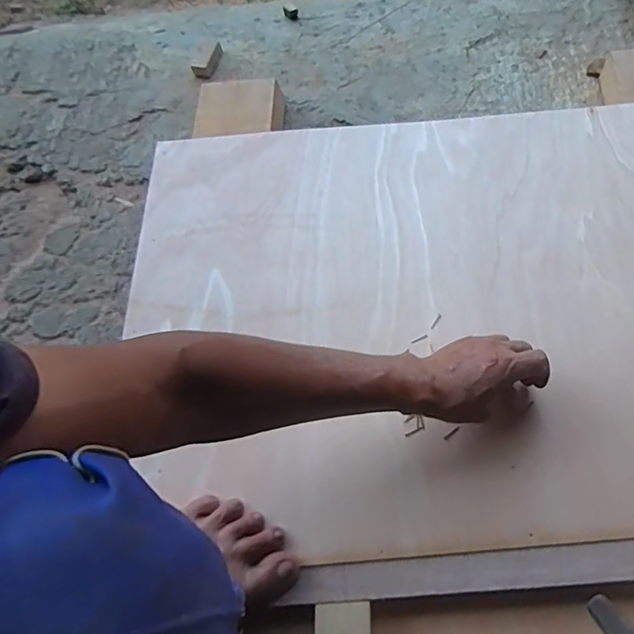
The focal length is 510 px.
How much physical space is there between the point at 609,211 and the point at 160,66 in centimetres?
81.0

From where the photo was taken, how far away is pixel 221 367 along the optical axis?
0.39m

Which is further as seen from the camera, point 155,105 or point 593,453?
point 155,105

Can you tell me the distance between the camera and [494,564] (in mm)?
488

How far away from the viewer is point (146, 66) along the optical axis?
3.110ft

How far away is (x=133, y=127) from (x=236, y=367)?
669 mm

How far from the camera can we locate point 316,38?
91.1cm

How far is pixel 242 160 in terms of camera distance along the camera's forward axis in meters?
0.72

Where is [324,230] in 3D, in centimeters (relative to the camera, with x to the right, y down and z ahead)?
(1.3, -11.4, 65.1)

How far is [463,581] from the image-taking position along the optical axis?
490mm

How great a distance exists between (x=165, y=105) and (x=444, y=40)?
0.51 metres

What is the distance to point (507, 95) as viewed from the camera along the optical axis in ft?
2.60

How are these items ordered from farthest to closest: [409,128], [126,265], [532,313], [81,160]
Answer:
[81,160], [126,265], [409,128], [532,313]

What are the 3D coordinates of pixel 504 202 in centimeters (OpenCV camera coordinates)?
(24.5, -14.9, 61.2)

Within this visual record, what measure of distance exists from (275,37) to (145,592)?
965 millimetres

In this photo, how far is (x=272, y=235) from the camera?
0.67m

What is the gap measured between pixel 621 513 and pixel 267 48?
91.6cm

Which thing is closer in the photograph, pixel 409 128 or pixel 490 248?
pixel 490 248

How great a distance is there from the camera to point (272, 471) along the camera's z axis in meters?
0.56

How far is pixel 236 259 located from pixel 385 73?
1.486ft

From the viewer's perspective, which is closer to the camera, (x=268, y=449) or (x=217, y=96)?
(x=268, y=449)

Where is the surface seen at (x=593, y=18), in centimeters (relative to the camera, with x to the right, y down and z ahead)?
(50.8, -55.3, 80.7)

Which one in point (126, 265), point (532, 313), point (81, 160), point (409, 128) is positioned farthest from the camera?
point (81, 160)
